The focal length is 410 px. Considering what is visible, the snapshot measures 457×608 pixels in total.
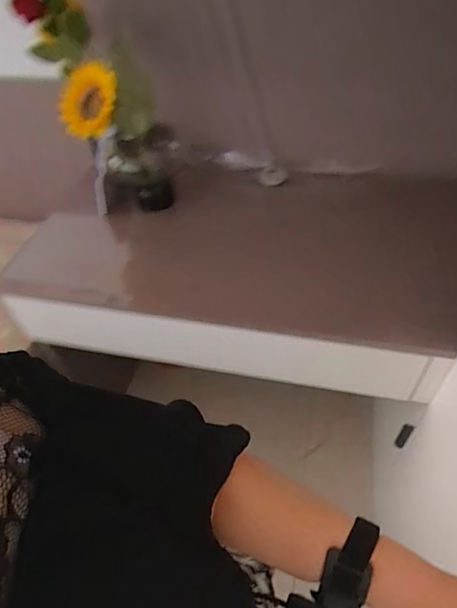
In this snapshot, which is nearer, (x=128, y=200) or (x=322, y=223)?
(x=128, y=200)

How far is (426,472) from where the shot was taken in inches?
38.18

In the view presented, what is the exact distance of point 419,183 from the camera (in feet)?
3.553

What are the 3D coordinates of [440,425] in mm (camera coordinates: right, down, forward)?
(483, 278, 935)

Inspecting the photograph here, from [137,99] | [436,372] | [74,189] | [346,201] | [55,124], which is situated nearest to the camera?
[436,372]

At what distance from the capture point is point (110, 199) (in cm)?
108.6

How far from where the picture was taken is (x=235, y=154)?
114.1 cm

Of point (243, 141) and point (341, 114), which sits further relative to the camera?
point (243, 141)

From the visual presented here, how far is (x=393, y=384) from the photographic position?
32.74 inches

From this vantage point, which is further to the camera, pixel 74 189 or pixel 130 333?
pixel 74 189

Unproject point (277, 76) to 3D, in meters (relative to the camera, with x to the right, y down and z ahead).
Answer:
(0.124, -0.577, 1.037)

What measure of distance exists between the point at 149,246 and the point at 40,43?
0.604m

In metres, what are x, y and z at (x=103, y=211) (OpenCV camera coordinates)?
(-0.351, -0.260, 1.153)

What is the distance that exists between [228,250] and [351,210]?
0.388m

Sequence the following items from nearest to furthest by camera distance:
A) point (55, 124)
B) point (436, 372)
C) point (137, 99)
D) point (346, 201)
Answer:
point (436, 372) → point (137, 99) → point (346, 201) → point (55, 124)

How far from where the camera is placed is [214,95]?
1.168 m

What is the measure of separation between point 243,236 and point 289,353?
55.1cm

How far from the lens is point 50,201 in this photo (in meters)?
1.632

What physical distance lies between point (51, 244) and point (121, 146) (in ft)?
1.339

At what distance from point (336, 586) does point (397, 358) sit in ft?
1.673

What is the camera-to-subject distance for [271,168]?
3.810 feet

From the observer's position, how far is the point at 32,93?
4.222ft

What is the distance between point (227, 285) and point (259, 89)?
56.2 cm
